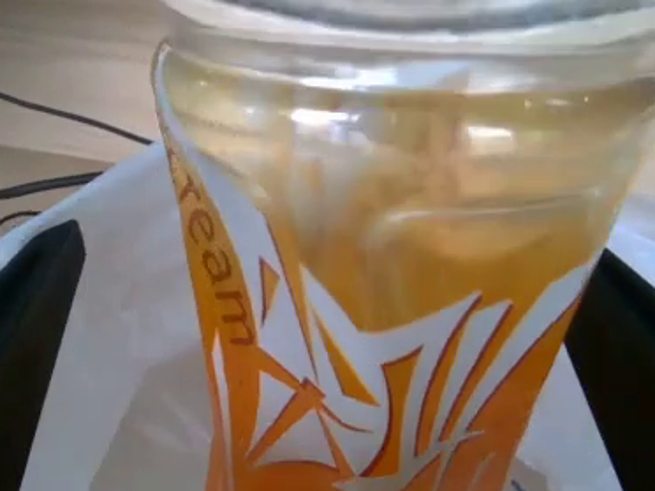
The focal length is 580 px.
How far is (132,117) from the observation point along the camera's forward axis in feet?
1.34

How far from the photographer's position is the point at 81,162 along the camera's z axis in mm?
412

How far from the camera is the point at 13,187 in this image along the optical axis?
382mm

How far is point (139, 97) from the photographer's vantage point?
401 millimetres

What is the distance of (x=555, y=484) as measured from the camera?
0.19 meters
